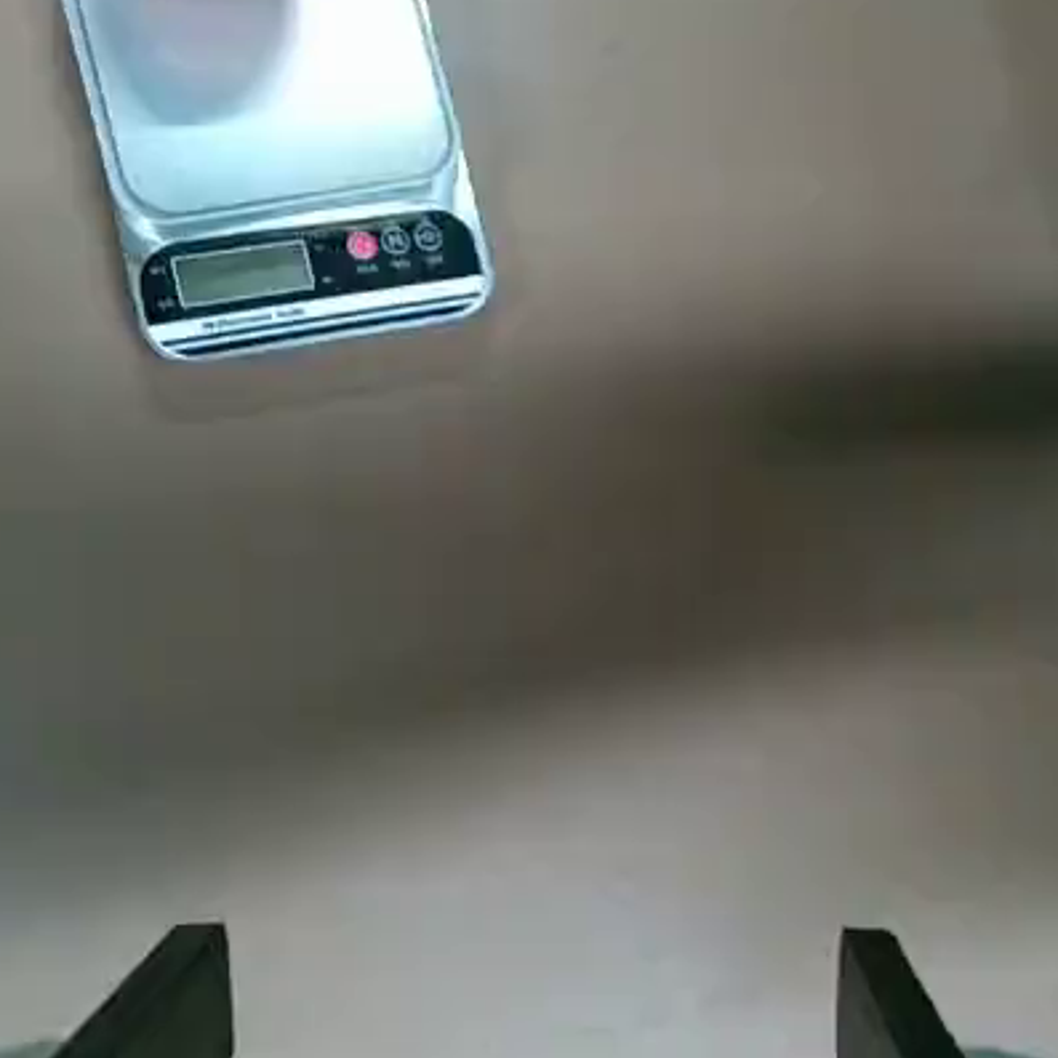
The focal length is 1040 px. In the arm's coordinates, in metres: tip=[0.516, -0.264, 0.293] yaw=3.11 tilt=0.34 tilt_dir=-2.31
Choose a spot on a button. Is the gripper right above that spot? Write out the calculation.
Button: at (361, 249)
Where the gripper would land: (434, 812)
Offset right in the picture ≈ -0.038 m
Offset up in the picture ≈ 0.239 m
Picture right, in the arm's axes = (cos(yaw), sin(yaw)) = (cos(3.11), sin(3.11)) = (-1.000, 0.032)
Picture up, in the arm's axes = (-sin(yaw), cos(yaw)) = (-0.032, -1.000)
Move = offset right × picture right + offset up × picture up = -0.038 × (-1.000, 0.032) + 0.239 × (-0.032, -1.000) = (0.030, -0.240) m
Goal = tip + move = (0.516, -0.264) + (0.030, -0.240) = (0.546, -0.504) m
Length of the move = √(0.030² + (-0.240)²) = 0.242 m
Lined up (within 0.02 m)? 0.242 ≥ 0.02, so no
